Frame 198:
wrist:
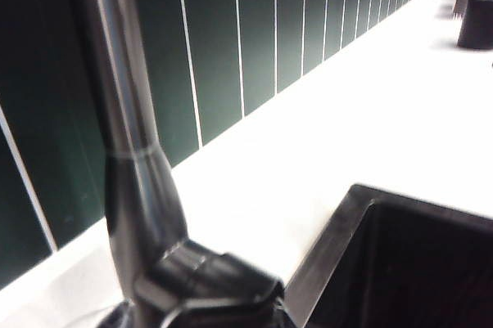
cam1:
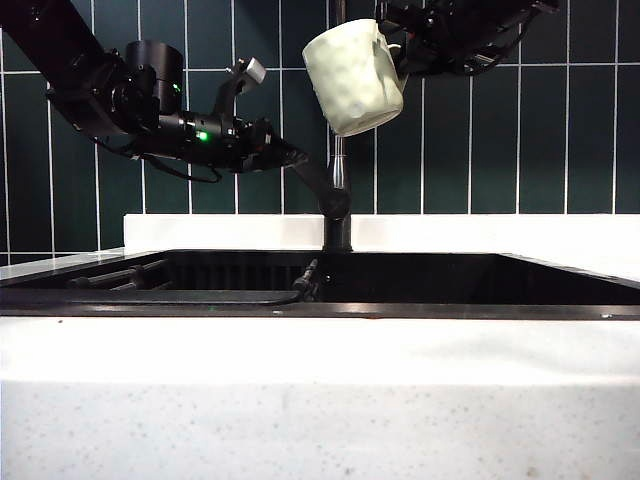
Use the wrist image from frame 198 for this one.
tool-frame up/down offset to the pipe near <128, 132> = Up by 0.6 in
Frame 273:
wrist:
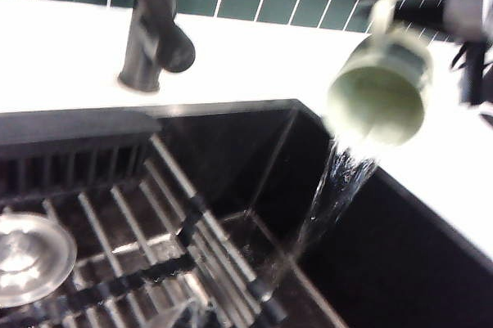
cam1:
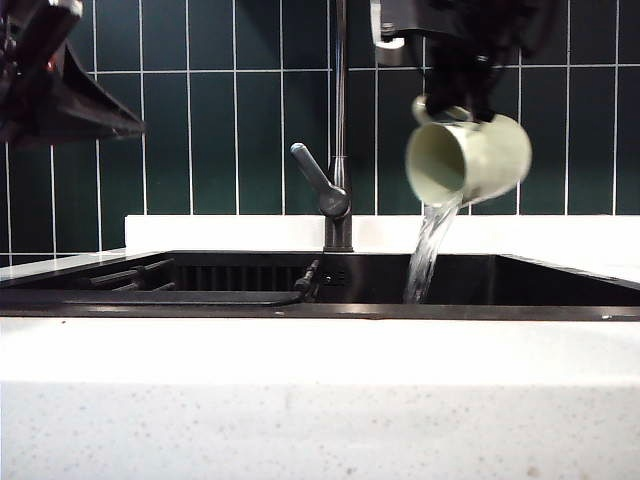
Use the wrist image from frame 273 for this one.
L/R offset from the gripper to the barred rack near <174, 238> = Left by 2.2 in
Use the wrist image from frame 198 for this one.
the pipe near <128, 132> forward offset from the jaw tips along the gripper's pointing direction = 3.2 in
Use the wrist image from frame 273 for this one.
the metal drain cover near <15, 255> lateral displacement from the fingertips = Left by 6.3 in
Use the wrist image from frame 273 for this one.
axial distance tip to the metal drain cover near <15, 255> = 5.8 in
